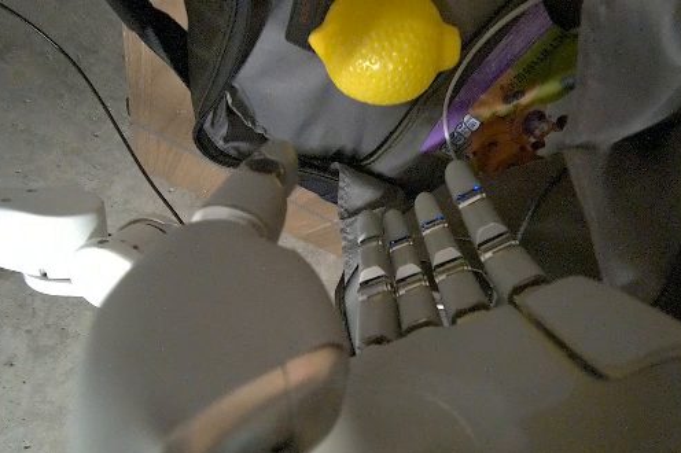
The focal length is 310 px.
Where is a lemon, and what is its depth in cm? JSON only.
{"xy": [383, 43], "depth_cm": 18.0}
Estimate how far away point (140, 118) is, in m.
0.492
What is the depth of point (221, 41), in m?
0.187
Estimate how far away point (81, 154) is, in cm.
66.3
